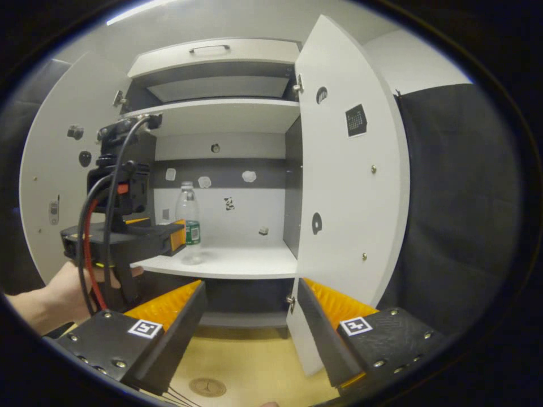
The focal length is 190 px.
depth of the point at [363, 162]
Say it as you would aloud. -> eighteen centimetres
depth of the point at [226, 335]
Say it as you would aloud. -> forty-four centimetres
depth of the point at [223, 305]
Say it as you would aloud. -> fifty-one centimetres
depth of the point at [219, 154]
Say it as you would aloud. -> sixty-two centimetres
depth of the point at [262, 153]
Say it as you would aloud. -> sixty-four centimetres
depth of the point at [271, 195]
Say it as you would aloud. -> sixty-six centimetres
